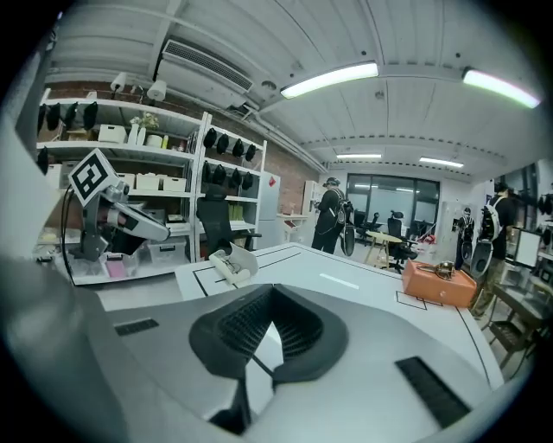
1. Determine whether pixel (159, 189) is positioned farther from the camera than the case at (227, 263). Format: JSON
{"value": true}
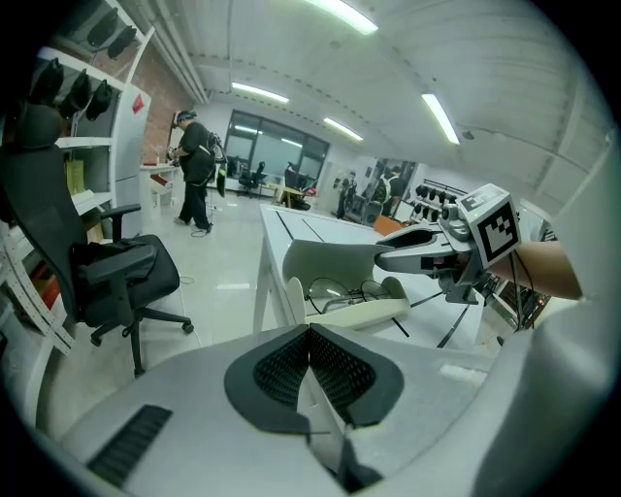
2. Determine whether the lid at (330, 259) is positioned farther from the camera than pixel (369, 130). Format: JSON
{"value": false}
